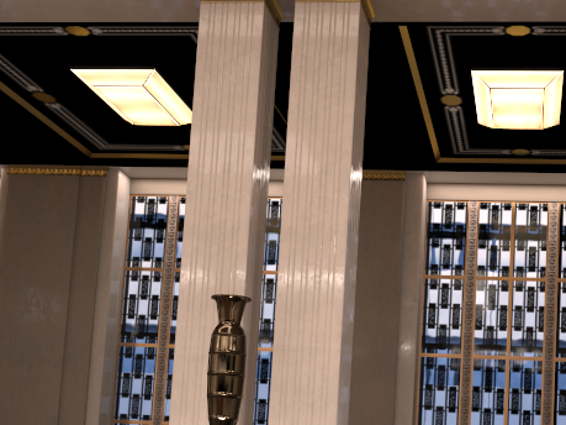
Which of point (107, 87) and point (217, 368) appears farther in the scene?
point (107, 87)

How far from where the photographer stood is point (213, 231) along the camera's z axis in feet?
37.7

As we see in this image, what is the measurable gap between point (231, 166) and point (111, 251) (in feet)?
25.9

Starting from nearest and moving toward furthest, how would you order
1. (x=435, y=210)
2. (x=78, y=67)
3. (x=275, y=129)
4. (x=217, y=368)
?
(x=217, y=368), (x=78, y=67), (x=275, y=129), (x=435, y=210)

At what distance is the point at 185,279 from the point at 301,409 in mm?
1835

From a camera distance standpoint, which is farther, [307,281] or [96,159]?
[96,159]

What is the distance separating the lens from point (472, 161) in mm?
17744

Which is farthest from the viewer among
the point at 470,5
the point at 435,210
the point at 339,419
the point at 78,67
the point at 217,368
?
the point at 435,210

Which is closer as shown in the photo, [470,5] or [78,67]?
[470,5]

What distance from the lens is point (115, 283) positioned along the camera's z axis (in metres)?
19.2

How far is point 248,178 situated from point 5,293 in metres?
9.00

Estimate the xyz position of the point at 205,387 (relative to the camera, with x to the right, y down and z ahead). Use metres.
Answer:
(-0.79, 1.78, 11.10)

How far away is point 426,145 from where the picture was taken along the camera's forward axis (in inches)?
659

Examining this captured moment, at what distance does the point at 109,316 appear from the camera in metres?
18.9

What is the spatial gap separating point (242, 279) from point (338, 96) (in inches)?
84.7

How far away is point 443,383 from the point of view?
17815 mm

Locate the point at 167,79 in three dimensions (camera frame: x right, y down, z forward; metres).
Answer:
(-1.56, -1.78, 15.47)

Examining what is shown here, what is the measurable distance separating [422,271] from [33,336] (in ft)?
21.9

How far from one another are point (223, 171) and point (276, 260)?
748 centimetres

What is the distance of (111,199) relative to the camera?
19.3 metres

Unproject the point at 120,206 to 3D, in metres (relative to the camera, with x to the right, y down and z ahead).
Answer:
(-2.80, -0.06, 19.42)

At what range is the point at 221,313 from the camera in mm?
9841

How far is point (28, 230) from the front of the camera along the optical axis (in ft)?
63.7
